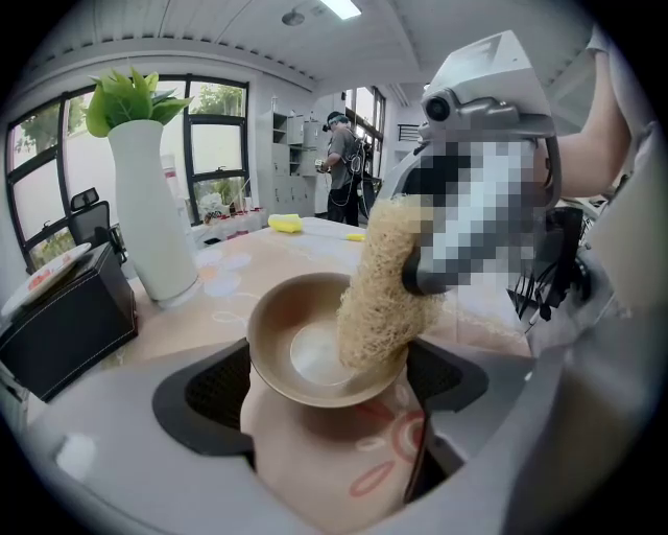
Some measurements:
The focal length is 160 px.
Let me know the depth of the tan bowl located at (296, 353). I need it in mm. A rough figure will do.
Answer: 119mm
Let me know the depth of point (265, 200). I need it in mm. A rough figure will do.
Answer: 2197mm
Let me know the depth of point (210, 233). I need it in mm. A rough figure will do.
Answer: 1823mm
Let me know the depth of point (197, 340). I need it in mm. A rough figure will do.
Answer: 119mm
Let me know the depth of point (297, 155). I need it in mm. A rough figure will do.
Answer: 2256mm
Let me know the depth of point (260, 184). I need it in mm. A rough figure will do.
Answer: 2144mm
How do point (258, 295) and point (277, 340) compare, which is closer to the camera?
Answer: point (277, 340)
